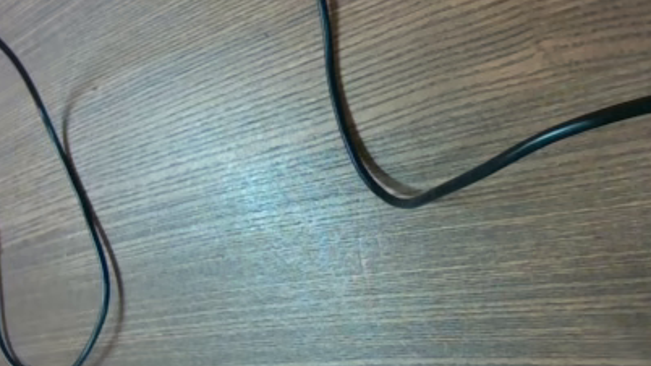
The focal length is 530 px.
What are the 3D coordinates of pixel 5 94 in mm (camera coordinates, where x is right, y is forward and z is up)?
(-182, 319, 50)

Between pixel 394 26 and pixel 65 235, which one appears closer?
pixel 394 26

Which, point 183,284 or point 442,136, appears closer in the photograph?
point 442,136

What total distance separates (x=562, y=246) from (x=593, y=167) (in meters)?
0.027

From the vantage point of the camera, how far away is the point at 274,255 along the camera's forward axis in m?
0.221

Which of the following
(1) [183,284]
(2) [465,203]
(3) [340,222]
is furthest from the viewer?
(1) [183,284]

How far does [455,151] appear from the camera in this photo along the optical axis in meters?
0.181

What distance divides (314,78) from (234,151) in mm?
50

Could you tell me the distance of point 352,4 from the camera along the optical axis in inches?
7.94

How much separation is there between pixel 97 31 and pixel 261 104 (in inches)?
4.36

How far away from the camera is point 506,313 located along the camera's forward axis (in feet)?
0.562

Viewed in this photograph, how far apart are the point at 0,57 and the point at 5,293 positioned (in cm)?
13.7

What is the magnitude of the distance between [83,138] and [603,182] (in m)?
0.247

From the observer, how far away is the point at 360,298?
200mm

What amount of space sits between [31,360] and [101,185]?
12.0cm

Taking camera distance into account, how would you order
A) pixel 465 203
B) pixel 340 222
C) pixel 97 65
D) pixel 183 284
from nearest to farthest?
pixel 465 203
pixel 340 222
pixel 183 284
pixel 97 65

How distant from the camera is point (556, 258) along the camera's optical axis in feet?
0.535

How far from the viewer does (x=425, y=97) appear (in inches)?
7.34

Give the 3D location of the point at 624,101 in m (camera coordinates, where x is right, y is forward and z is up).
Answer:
(0.091, 0.153, 0.025)

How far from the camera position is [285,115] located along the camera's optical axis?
218mm

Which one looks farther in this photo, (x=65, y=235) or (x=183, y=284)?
(x=65, y=235)

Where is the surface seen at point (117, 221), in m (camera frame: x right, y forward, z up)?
(-0.103, 0.271, -0.019)

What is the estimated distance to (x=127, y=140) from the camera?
26.6 cm
